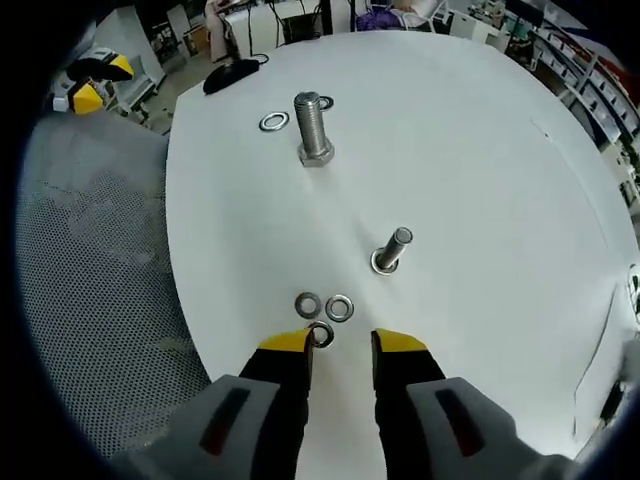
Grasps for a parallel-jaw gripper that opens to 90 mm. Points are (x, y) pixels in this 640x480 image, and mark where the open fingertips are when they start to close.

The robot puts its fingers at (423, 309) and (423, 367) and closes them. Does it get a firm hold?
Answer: No

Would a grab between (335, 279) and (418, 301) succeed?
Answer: No

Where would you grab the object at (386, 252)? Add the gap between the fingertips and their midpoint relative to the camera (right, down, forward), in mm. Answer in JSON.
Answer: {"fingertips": [[360, 274], [416, 233]], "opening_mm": 43, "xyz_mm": [33, 8, 120]}

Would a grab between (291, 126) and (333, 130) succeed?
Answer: Yes

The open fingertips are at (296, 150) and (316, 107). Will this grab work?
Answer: Yes

